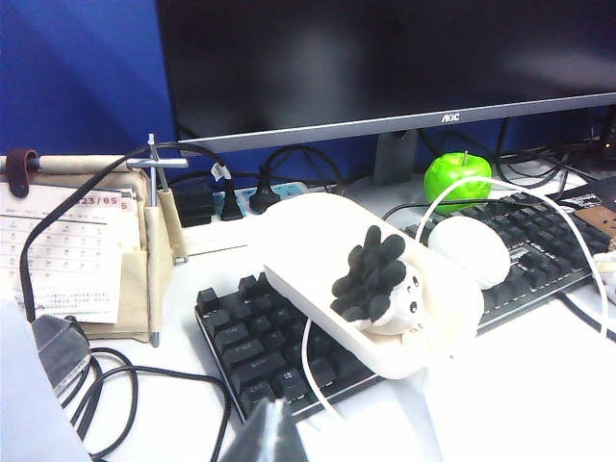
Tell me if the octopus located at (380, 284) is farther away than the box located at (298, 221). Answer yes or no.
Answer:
No
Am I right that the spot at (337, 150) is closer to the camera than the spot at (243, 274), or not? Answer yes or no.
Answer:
No
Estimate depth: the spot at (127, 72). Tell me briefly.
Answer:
The spot at (127, 72) sits 48.9 cm from the camera.
